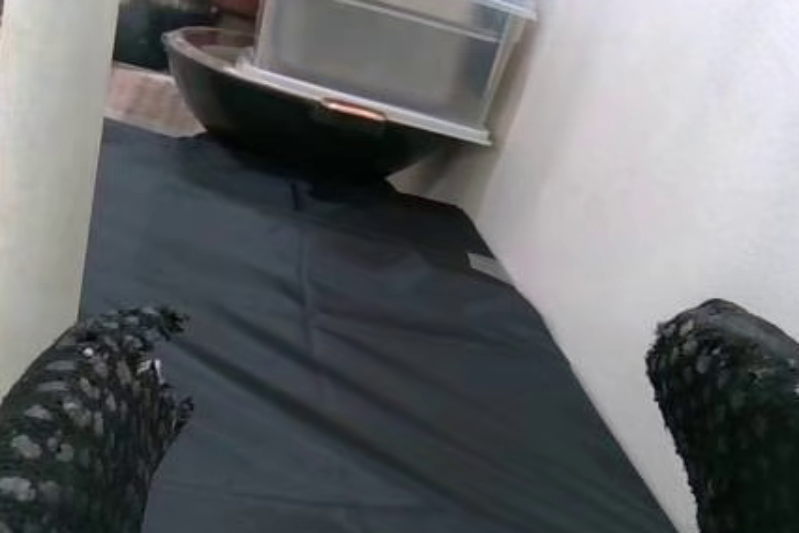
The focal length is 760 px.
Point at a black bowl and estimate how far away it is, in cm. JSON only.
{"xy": [319, 137], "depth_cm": 85.6}
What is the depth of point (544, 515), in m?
0.40
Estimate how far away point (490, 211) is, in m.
0.83
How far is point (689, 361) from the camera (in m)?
0.09
